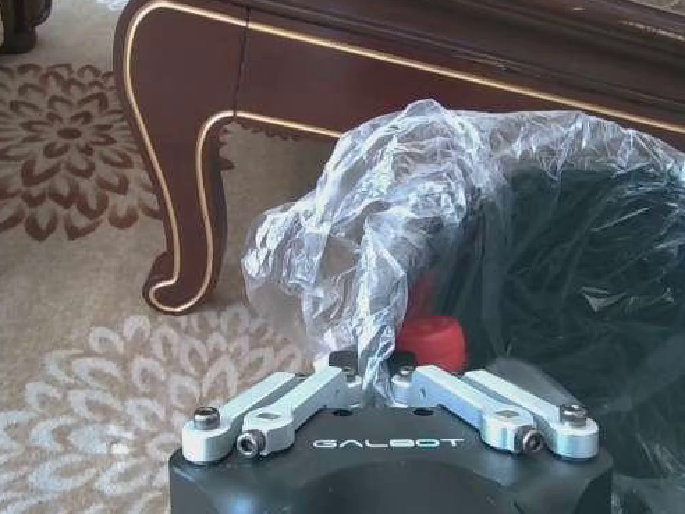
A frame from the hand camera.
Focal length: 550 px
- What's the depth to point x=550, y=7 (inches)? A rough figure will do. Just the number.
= 18
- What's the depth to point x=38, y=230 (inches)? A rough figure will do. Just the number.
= 31
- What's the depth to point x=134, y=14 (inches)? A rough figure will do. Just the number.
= 19
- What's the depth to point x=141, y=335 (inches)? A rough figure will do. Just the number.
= 28
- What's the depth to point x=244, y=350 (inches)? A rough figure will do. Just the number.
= 28
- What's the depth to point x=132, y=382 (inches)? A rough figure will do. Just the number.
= 26
